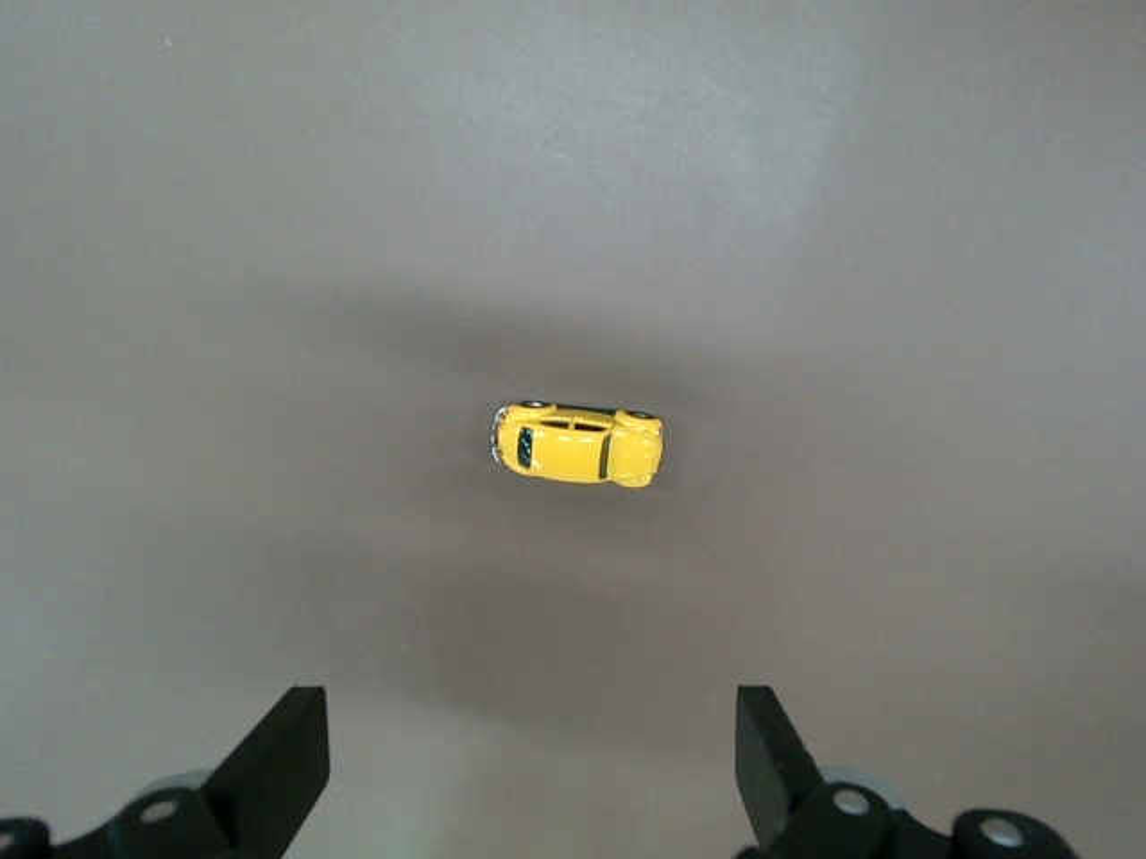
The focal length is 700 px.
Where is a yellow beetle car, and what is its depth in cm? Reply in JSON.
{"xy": [543, 439], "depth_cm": 42.5}
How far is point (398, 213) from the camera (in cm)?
42.2
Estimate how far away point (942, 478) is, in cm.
46.6
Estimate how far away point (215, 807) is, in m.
0.111
